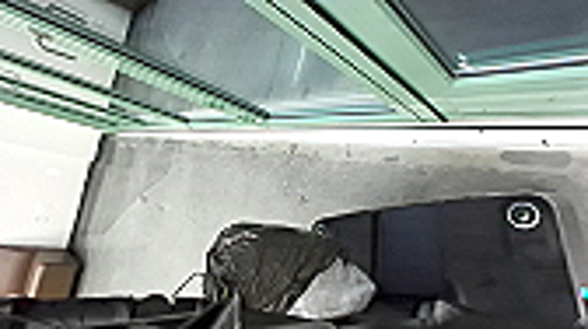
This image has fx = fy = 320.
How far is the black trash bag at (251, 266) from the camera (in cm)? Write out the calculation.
Physical span: about 23.7 cm
Edge pixels: (207, 261), (318, 274)
Apparent span = sqrt((318 - 207)^2 + (274 - 261)^2) = 112 px
Distance from the camera = focal length * physical span / apparent span = 320 * 23.7 / 112 = 67.7 cm
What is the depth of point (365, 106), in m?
1.21
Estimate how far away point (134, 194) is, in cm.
279.7
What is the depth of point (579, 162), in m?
0.79
